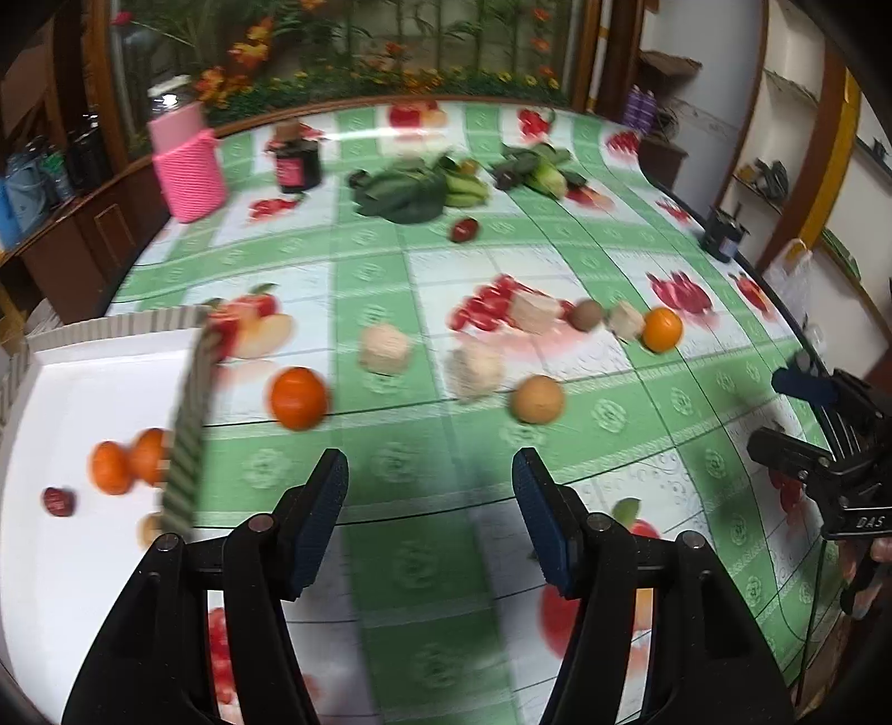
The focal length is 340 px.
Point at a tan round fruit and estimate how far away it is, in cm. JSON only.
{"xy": [538, 399], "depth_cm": 16.5}
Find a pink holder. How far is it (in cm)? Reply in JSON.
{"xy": [190, 168], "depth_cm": 26.8}
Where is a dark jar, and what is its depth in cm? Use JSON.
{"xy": [299, 162], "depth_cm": 32.0}
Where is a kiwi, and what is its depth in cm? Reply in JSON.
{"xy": [586, 315], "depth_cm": 21.1}
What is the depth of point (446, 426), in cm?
17.7
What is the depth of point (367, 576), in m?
0.127
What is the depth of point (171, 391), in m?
0.173
